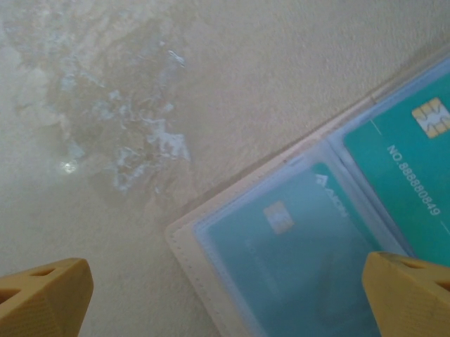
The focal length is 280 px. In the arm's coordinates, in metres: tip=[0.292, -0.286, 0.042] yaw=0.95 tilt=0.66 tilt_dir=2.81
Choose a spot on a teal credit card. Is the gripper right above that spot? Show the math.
Teal credit card: at (288, 250)
Where the gripper would land: (234, 258)
Offset right in the image: about 0.022 m
Offset up in the image: about 0.003 m
Image right, in the arm's axes = (cos(yaw), sin(yaw)) = (cos(0.95), sin(0.95)) = (0.582, 0.813)
Image up, in the arm's axes = (-sin(yaw), cos(yaw)) = (-0.813, 0.582)
Move = offset right * image right + offset up * image up = 0.022 * (0.582, 0.813) + 0.003 * (-0.813, 0.582) = (0.010, 0.020) m
New position = tip + move = (0.292, -0.286) + (0.010, 0.020) = (0.302, -0.266) m
Distance to move = sqrt(0.010^2 + 0.020^2) = 0.022 m
Lined up (within 0.02 m)? 0.022 >= 0.02, so no
